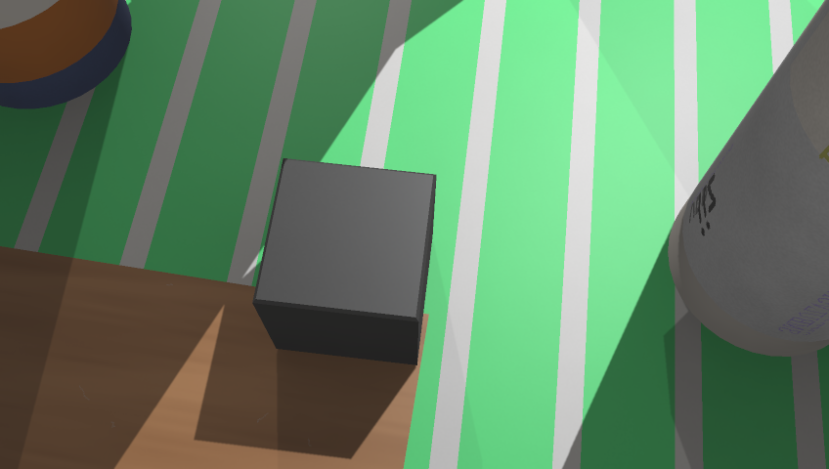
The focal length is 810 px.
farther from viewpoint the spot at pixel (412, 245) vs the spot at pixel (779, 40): spot at pixel (779, 40)
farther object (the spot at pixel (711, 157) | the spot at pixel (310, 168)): spot at pixel (711, 157)
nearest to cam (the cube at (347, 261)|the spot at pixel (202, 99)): cube at (347, 261)
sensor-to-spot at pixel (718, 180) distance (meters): 0.210
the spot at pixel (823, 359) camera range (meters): 0.237
